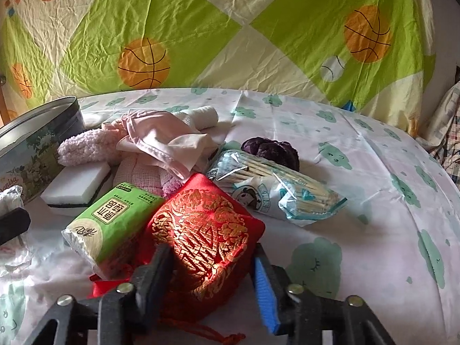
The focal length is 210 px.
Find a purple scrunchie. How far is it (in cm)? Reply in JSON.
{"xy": [271, 150], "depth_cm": 18.4}
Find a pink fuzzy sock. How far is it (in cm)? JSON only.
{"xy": [84, 149], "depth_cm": 16.9}
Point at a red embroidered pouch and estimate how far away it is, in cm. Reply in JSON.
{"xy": [206, 236], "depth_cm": 10.5}
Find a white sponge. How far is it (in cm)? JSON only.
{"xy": [77, 188], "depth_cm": 15.4}
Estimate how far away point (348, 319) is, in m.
0.053
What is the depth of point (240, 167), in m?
0.154
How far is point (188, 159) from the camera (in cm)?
15.9
